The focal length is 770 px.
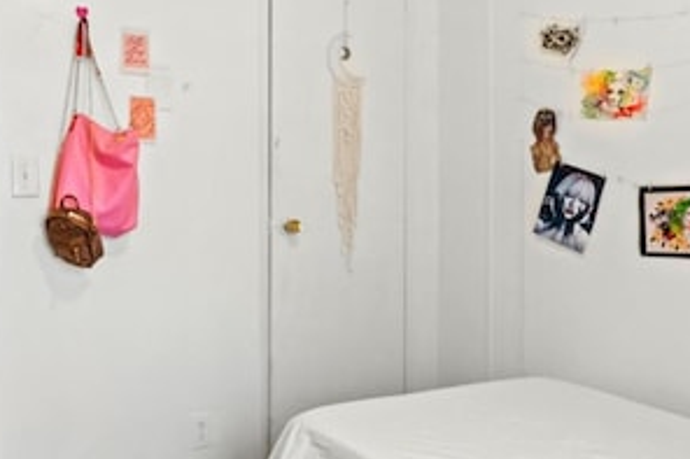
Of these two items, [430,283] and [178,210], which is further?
[430,283]

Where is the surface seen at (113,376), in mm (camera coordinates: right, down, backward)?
(-752, 478, -2439)

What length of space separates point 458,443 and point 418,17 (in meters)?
1.79

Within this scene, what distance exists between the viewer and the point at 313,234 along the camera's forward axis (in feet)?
9.42

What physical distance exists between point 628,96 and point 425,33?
89 centimetres

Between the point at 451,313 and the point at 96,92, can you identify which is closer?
the point at 96,92

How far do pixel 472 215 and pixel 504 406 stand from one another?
0.94 m

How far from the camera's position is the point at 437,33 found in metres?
3.14

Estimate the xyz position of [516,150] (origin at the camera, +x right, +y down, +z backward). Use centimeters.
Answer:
(57, -28, -284)

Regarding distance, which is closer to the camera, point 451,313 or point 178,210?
point 178,210

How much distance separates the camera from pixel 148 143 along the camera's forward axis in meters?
2.46

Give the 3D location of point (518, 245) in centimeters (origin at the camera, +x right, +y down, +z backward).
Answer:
(58, 5, -287)

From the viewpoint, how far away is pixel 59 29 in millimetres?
2271

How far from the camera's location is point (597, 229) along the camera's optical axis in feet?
8.56

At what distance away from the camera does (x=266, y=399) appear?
9.17 ft

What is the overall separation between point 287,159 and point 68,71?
850mm

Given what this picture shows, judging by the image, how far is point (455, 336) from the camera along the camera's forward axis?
124 inches

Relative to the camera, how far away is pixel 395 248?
10.1 feet

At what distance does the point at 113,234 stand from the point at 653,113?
1641mm

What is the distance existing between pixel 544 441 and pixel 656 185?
898 millimetres

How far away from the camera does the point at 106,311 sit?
2409 mm
